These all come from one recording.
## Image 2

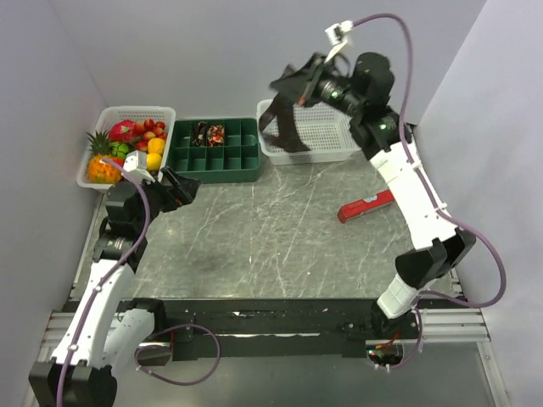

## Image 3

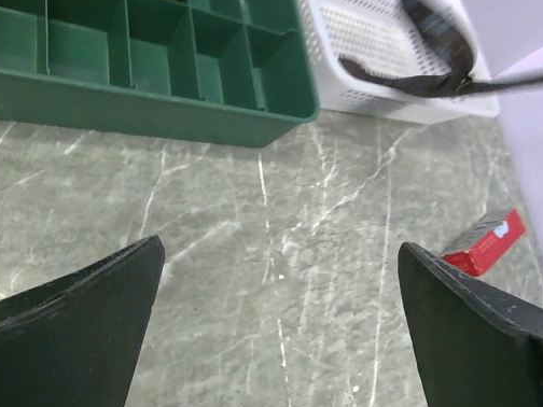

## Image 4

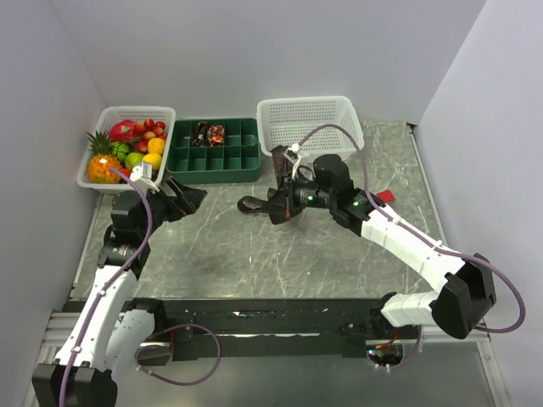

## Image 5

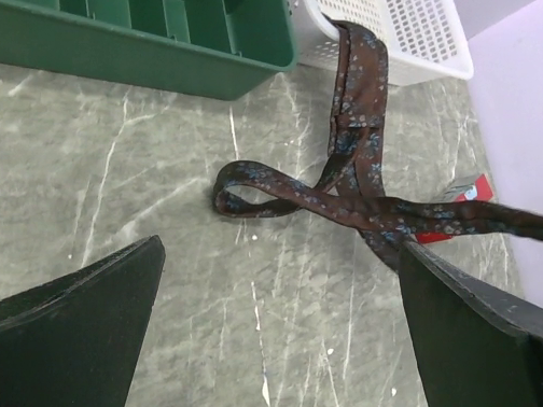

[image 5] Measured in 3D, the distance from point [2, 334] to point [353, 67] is 15 inches.
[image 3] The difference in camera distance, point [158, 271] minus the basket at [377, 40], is -21 inches.
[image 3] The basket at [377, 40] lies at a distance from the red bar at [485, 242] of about 14 inches.
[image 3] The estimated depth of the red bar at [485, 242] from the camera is 23 inches.
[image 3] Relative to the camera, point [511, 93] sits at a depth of 34 inches.
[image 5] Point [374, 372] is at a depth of 18 inches.
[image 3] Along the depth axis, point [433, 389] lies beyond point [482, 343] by 1 inch.
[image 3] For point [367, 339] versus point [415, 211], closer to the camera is point [367, 339].
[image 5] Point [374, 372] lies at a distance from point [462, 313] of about 16 inches.
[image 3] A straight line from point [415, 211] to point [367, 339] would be 8 inches long.
